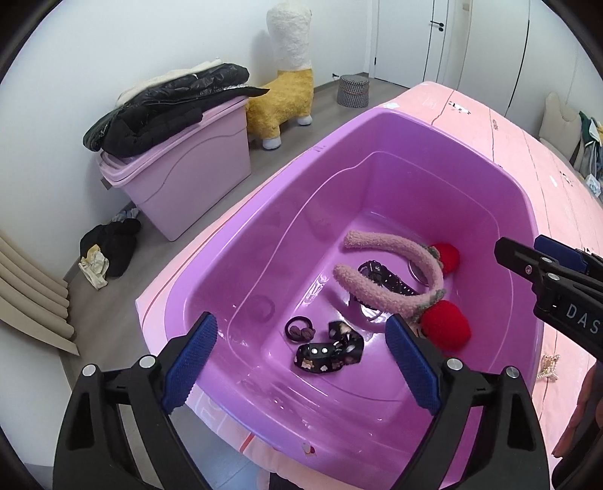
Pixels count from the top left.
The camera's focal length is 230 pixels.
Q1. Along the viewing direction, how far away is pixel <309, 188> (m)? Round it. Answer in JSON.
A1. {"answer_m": 0.20}

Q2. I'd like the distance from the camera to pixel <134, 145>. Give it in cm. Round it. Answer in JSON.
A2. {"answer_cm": 55}

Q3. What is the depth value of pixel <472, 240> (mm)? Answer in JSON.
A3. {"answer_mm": 294}

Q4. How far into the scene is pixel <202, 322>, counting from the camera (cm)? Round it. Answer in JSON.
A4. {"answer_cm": 10}

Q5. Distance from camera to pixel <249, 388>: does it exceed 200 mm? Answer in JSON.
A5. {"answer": false}

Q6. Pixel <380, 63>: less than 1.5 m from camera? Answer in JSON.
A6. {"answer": false}

